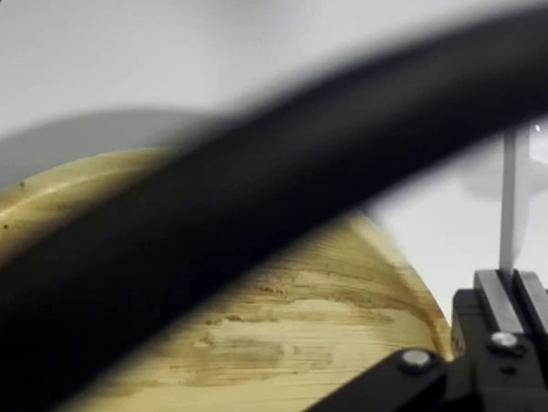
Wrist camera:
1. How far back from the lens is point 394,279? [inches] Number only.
10.3
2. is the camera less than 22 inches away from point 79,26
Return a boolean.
True
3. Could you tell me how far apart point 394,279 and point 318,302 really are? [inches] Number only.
1.5
